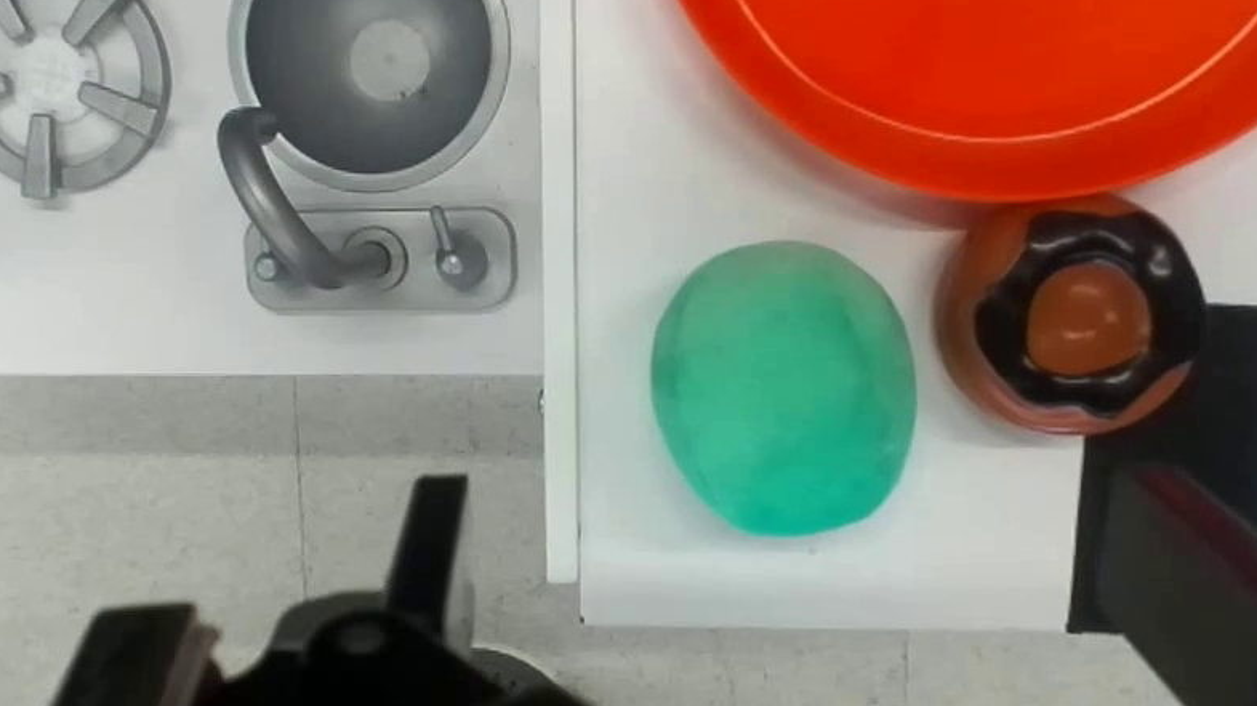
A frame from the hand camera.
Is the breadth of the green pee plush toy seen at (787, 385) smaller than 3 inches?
yes
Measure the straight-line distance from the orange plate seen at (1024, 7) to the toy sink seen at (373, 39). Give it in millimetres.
about 488 millimetres
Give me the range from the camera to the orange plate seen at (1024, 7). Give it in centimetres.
about 28.6 centimetres
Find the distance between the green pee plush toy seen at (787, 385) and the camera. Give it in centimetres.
about 25.6 centimetres
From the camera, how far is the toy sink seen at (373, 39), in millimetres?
about 700 millimetres
